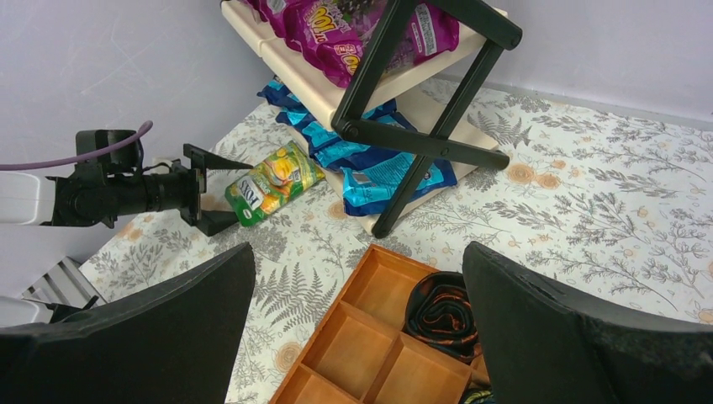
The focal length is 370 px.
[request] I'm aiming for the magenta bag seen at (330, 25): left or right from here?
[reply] Should be left.
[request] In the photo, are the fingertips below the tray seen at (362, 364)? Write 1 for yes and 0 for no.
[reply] 0.
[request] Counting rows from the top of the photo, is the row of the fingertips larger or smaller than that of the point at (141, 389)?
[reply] The row number is smaller for the fingertips.
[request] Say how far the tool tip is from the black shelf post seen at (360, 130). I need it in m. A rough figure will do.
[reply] Estimated at 0.25 metres.
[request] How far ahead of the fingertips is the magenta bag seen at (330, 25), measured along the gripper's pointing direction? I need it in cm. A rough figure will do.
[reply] It's 31 centimetres.
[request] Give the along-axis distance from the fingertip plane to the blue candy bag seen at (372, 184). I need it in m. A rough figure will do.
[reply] 0.27 metres or so.
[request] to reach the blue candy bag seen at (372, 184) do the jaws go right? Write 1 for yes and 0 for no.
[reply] 1
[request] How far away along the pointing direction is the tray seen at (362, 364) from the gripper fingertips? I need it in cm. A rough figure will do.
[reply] About 5 centimetres.
